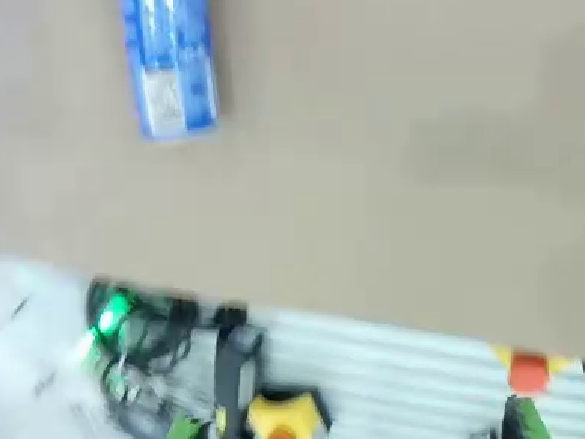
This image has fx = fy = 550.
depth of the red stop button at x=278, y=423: 63cm
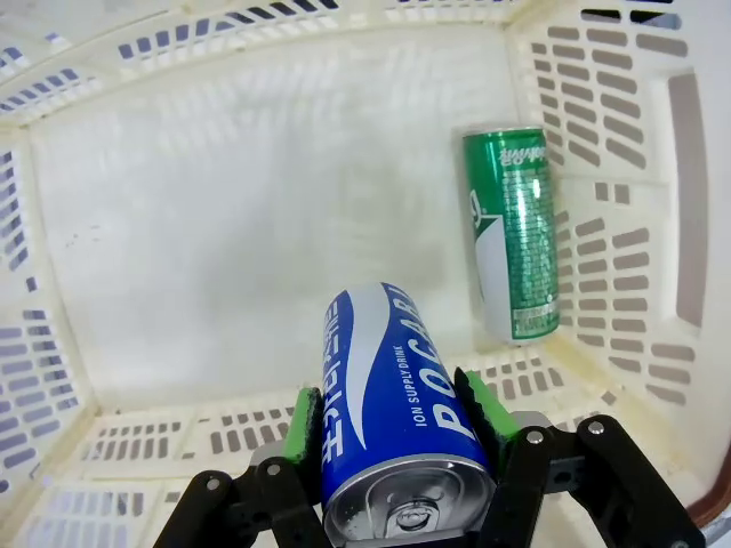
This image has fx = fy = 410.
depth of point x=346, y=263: 27cm
